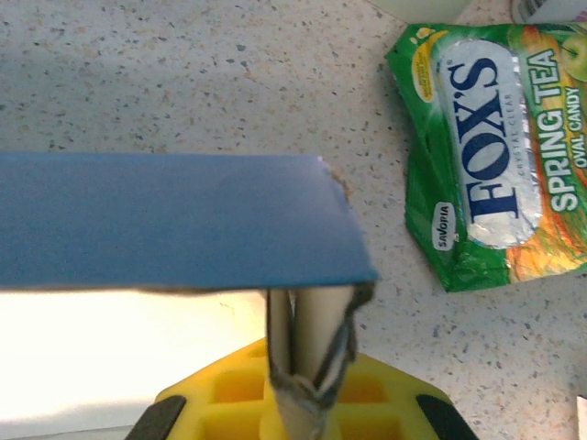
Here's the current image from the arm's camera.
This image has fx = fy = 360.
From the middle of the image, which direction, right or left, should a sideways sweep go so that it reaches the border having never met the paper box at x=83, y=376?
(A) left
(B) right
(B)
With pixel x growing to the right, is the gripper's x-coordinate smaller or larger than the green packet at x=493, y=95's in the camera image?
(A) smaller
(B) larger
(A)
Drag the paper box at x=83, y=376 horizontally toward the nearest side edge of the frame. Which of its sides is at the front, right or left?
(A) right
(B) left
(B)
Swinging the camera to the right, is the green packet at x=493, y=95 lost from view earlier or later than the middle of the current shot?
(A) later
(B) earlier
(A)
